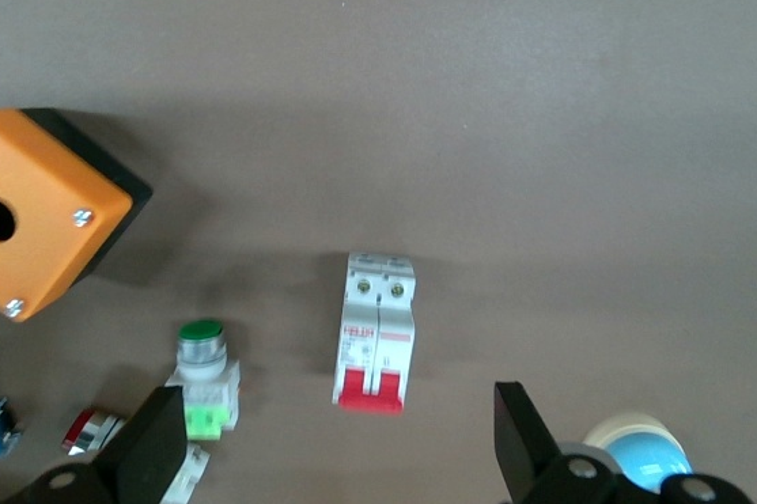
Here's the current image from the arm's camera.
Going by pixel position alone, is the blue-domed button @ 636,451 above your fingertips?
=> No
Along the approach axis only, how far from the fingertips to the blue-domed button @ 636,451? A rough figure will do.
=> 14 centimeters
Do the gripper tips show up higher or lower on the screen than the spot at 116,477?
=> Higher
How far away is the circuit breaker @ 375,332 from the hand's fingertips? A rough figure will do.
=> 9 centimeters
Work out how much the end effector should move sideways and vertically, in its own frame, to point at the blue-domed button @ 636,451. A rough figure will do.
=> Right by 17 centimeters / down by 11 centimeters
